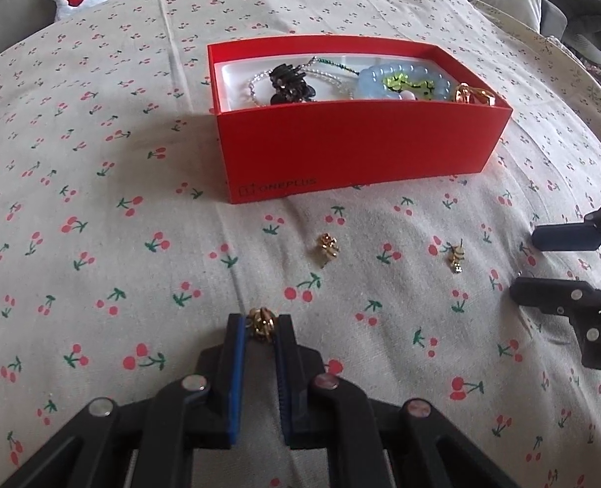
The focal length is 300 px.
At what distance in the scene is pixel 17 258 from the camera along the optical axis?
11.7 centimetres

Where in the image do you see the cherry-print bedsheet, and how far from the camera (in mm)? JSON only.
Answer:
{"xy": [23, 234], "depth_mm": 125}

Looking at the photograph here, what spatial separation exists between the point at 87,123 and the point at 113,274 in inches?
5.79

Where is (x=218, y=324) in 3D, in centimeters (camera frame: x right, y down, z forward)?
(-3.3, 3.3, 11.9)

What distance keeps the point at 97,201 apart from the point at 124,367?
0.10m

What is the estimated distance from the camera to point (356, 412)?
0.07 metres

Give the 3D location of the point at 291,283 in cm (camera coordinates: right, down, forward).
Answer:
(-0.4, 1.7, 13.4)

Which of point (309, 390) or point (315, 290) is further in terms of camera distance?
point (315, 290)

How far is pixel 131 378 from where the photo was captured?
101 mm

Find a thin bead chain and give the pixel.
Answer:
(251, 85)

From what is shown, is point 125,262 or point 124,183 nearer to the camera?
point 125,262

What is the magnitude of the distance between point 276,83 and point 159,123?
0.09 m

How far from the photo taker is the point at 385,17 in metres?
0.34

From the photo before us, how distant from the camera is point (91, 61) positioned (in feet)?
0.76

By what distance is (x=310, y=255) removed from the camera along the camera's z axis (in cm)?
14.4

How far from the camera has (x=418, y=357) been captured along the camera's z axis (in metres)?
0.12

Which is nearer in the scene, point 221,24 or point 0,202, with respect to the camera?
point 0,202

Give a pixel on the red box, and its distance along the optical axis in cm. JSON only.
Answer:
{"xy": [359, 155], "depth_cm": 14.9}

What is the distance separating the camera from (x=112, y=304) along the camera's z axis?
11.4 centimetres

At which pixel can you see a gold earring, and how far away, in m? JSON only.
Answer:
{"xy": [327, 247], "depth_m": 0.145}

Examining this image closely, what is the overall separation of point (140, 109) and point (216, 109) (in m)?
0.12
